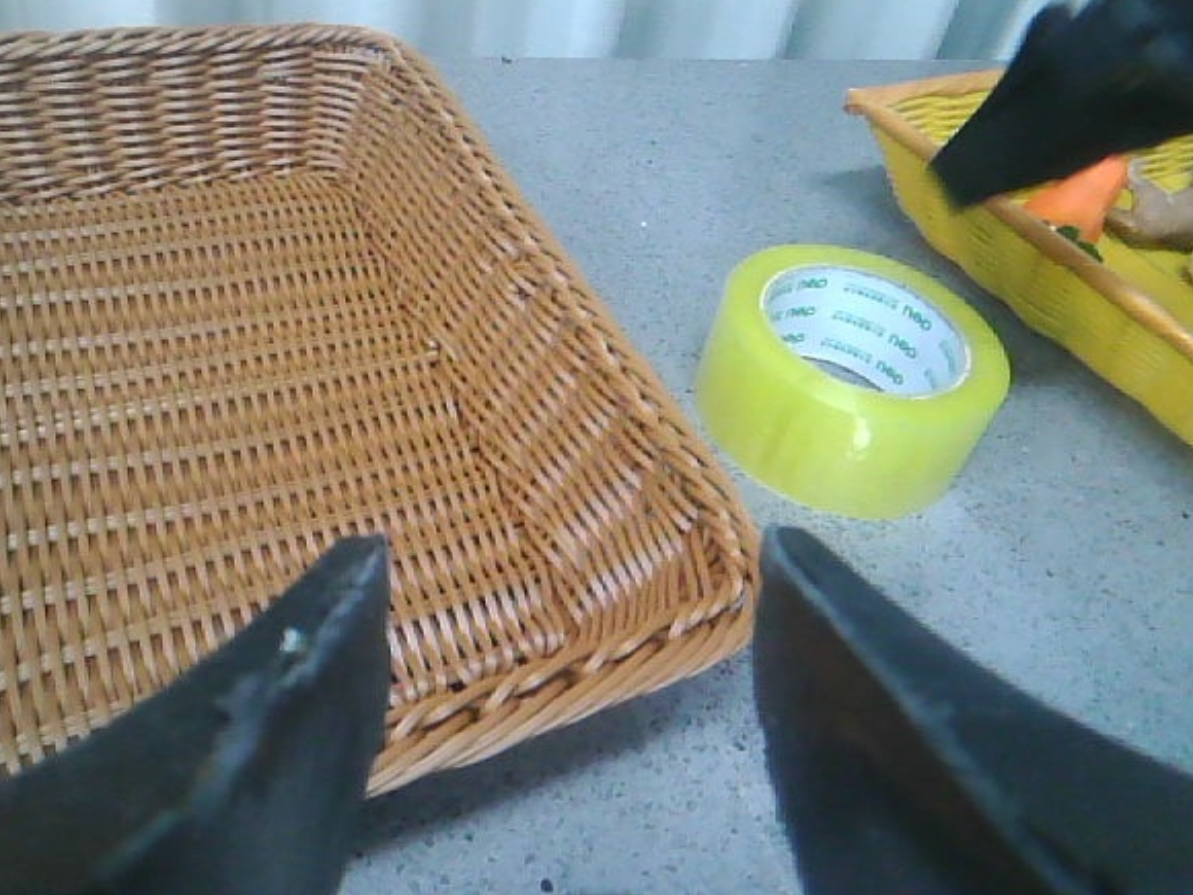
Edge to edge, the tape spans 10.0 cm.
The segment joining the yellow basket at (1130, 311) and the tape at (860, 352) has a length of 10.1 cm.
